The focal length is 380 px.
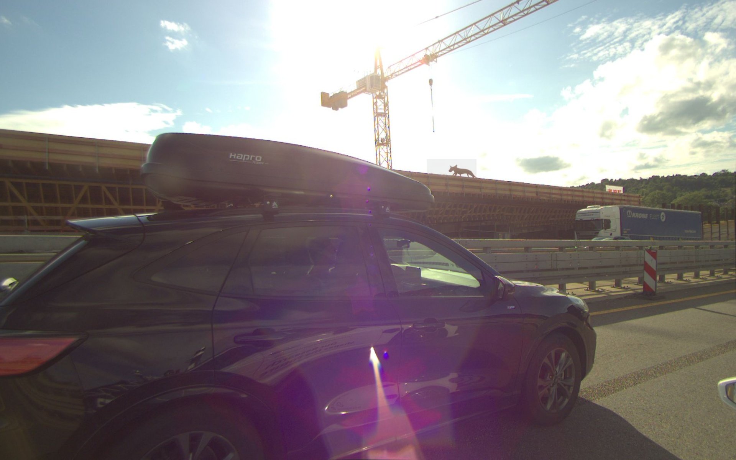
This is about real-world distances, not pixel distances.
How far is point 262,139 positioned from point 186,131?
42cm

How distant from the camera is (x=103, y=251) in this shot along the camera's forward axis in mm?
1669

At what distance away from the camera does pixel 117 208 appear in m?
1.86

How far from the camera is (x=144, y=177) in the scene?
77.9 inches

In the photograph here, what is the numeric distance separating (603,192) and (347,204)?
4527 centimetres

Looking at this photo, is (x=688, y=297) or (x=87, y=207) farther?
(x=688, y=297)

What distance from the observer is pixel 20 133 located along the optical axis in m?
16.2

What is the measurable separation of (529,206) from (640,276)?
2870cm

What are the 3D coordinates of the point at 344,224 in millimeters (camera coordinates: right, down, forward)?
(-157, -46, 2271)

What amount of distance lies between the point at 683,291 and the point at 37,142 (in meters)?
24.3

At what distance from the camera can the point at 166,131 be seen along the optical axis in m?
2.14

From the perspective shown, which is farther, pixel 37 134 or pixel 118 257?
pixel 37 134

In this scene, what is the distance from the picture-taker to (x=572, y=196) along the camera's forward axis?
122 feet

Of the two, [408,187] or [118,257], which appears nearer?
[118,257]

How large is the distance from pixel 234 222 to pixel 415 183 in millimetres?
25706

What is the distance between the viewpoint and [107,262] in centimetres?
167

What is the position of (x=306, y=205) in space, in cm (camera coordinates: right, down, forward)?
(-41, -17, 240)

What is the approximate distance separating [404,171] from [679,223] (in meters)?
28.3

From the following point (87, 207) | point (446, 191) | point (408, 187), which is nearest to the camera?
point (87, 207)

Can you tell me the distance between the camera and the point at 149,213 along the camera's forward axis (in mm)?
1820

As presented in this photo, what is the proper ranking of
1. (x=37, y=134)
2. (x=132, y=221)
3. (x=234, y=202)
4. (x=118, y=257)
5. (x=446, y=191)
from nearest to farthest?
(x=118, y=257) < (x=132, y=221) < (x=234, y=202) < (x=37, y=134) < (x=446, y=191)

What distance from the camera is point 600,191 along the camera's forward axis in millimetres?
39746

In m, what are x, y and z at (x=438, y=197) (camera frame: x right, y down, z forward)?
(5.55, -2.73, 30.93)
